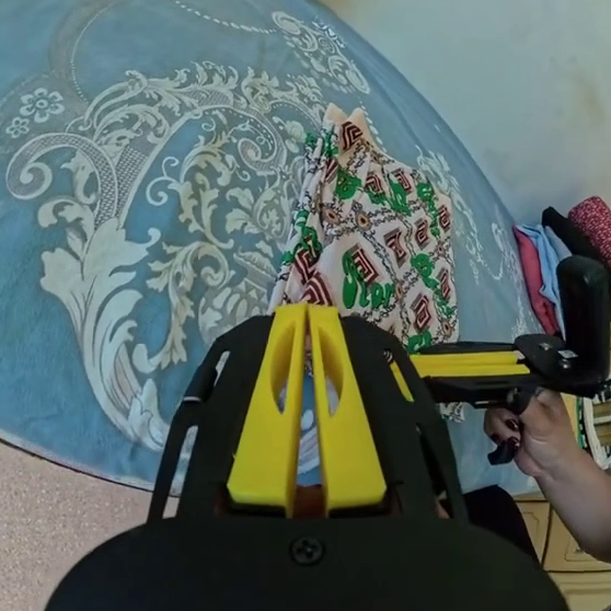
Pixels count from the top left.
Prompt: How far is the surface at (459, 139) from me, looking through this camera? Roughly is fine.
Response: That's 82 cm.

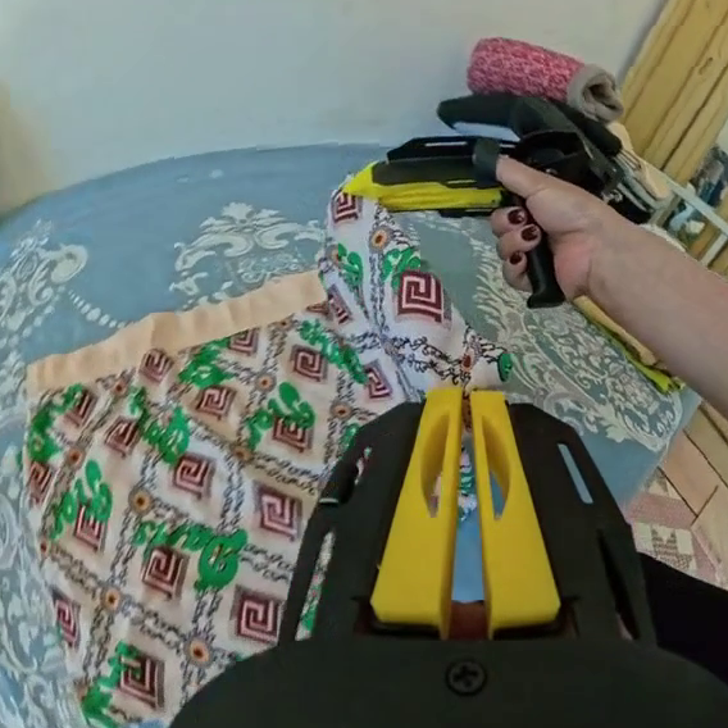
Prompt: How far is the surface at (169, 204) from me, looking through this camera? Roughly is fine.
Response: That's 56 cm.

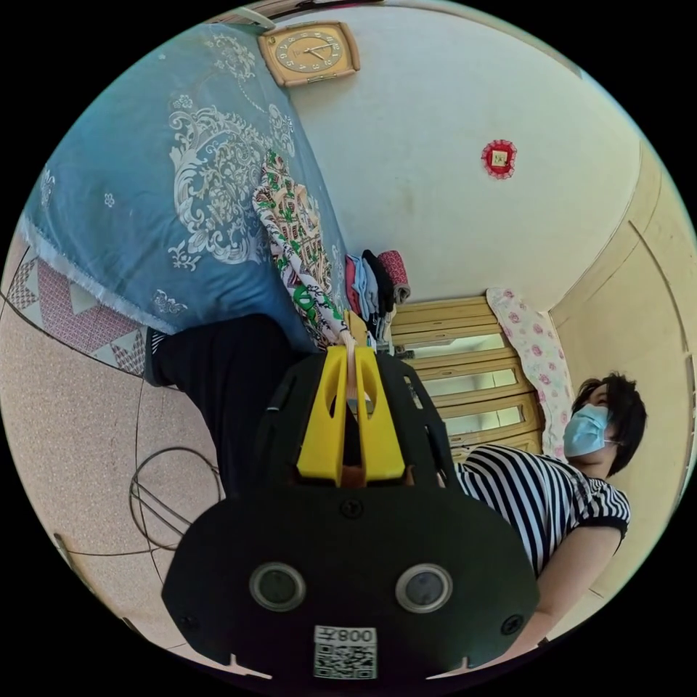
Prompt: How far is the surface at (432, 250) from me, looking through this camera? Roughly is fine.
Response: That's 136 cm.

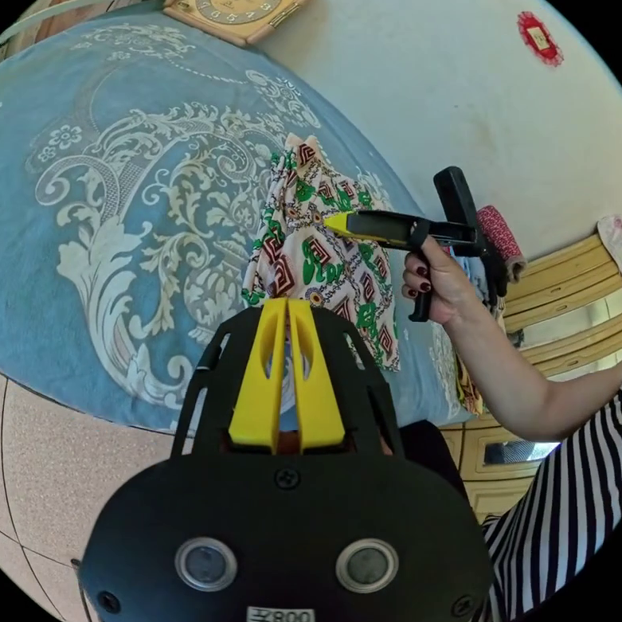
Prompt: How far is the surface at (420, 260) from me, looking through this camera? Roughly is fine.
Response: That's 23 cm.

